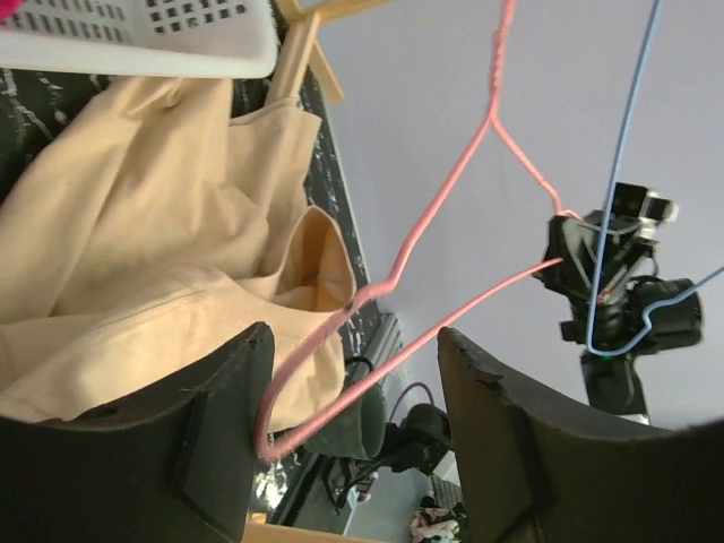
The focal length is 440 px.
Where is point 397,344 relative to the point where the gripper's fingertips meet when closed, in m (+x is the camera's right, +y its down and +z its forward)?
(0.072, 0.124, 0.769)

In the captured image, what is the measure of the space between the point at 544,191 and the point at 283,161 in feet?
1.546

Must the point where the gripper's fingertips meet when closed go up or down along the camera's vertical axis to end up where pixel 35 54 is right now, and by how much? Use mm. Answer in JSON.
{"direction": "up", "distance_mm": 108}

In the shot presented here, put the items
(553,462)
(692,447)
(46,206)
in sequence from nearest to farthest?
(692,447)
(553,462)
(46,206)

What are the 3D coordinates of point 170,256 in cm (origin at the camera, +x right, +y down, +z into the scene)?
(-15.1, -1.5, 34.3)

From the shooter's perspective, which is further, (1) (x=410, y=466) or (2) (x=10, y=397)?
(1) (x=410, y=466)

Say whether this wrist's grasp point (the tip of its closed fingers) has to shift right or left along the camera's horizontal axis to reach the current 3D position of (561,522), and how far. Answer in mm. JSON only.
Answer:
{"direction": "right", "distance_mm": 32}

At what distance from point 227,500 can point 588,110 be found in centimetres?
74.2

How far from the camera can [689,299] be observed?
1.470 feet

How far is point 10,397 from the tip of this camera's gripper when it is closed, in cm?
14.3

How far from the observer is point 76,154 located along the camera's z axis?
27.6 cm

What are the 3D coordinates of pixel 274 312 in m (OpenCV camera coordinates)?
(-0.069, 0.029, 0.339)

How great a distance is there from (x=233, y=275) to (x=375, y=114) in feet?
1.673

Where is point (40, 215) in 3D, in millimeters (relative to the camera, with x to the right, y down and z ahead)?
(-191, -36, 258)

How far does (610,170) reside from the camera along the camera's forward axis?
2.258 feet

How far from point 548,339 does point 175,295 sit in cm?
75.0

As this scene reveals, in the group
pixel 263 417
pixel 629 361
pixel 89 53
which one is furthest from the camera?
pixel 629 361

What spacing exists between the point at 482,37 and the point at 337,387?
0.559 metres

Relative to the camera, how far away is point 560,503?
2.59 inches

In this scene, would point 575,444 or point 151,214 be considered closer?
point 575,444

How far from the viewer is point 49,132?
283 mm

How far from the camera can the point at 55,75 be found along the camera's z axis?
0.290 meters

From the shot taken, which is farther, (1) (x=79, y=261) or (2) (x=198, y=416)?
(1) (x=79, y=261)

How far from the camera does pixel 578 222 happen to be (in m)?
0.392

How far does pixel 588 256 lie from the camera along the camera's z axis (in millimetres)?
411

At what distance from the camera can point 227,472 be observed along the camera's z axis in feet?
0.313

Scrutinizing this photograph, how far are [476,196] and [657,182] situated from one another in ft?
0.902
